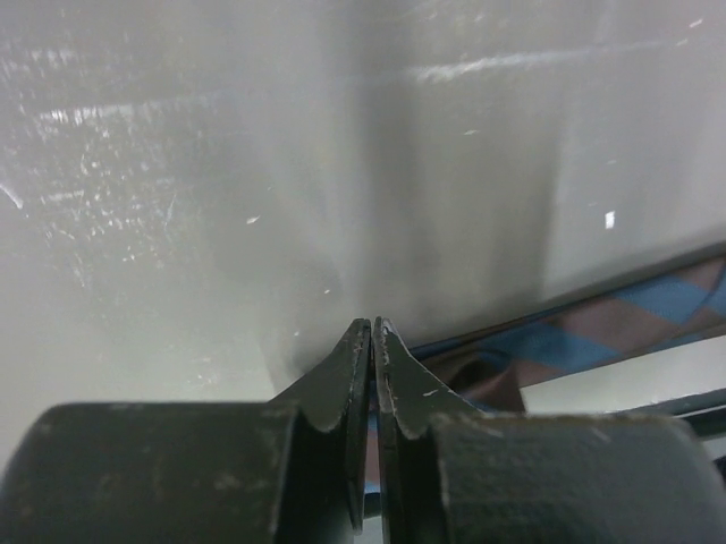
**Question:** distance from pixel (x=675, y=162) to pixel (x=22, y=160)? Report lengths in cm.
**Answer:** around 23.1 cm

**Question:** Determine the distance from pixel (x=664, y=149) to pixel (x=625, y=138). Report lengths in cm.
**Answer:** around 1.8 cm

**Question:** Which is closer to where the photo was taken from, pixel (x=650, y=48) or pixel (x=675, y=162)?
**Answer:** pixel (x=650, y=48)

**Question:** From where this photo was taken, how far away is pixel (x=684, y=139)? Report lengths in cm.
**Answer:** around 16.9 cm

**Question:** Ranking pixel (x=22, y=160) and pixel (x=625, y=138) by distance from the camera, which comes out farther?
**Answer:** pixel (x=625, y=138)

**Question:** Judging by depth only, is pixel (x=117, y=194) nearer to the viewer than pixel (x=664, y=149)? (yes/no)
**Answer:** yes

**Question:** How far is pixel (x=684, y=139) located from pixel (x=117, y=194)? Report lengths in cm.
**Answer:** around 20.7 cm

